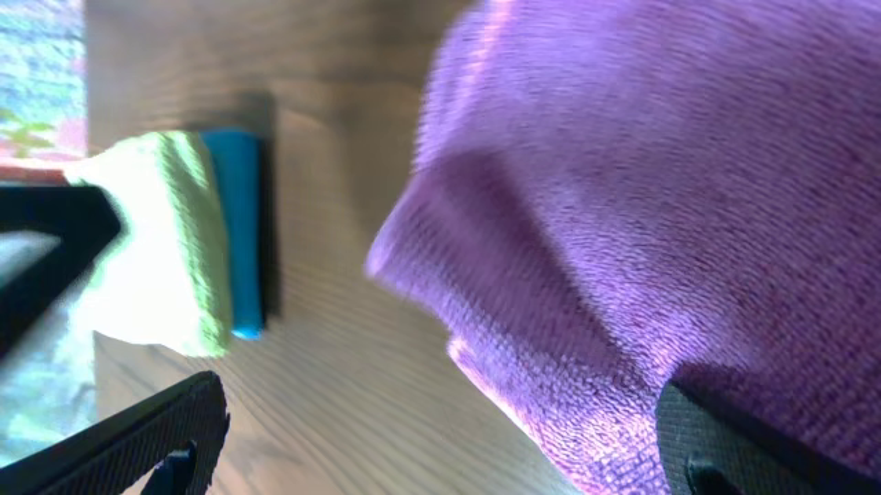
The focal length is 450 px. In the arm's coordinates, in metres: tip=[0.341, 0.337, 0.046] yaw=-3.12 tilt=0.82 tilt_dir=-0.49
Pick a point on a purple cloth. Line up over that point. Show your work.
Purple cloth: at (631, 233)
Spot straight below the gripper: (520, 372)
Gap right in the image ~ 0.025 m
Gap up in the image ~ 0.037 m
Image right, in the arm's axes = (cos(yaw), sin(yaw)) = (cos(-3.12), sin(-3.12)) = (-1.000, -0.022)
Image up, in the arm's axes = (-sin(yaw), cos(yaw)) = (0.022, -1.000)
Move = gap right * image right + gap up * image up = 0.025 * (-1.000, -0.022) + 0.037 * (0.022, -1.000) = (-0.024, -0.038) m
Goal = tip + move = (0.341, 0.337) + (-0.024, -0.038) = (0.317, 0.299) m
Distance to move = sqrt((-0.024)**2 + (-0.038)**2) = 0.045 m
Lined up to begin with (within 0.02 m)? 0.045 >= 0.02, so no
